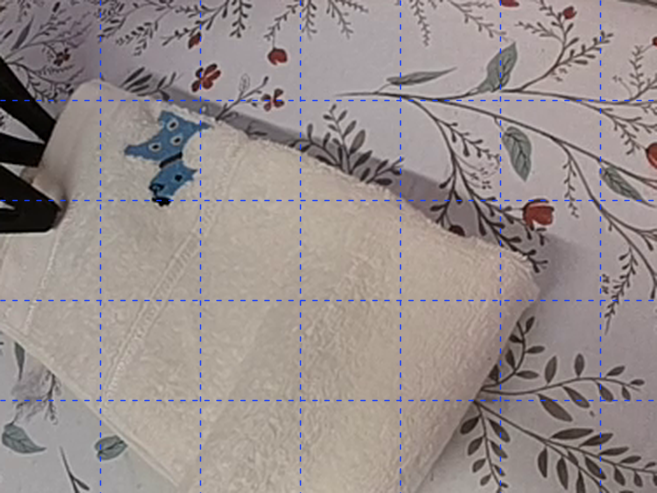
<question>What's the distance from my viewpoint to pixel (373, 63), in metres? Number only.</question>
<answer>0.255</answer>
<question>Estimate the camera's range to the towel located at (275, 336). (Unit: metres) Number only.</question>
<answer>0.201</answer>
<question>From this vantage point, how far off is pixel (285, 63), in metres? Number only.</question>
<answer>0.273</answer>
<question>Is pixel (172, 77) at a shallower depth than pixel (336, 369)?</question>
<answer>Nope</answer>
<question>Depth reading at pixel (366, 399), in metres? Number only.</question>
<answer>0.177</answer>
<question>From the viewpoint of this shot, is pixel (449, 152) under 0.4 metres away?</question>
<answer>Yep</answer>
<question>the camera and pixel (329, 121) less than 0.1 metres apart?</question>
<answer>Nope</answer>
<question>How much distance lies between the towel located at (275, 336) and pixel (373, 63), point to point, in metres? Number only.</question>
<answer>0.130</answer>
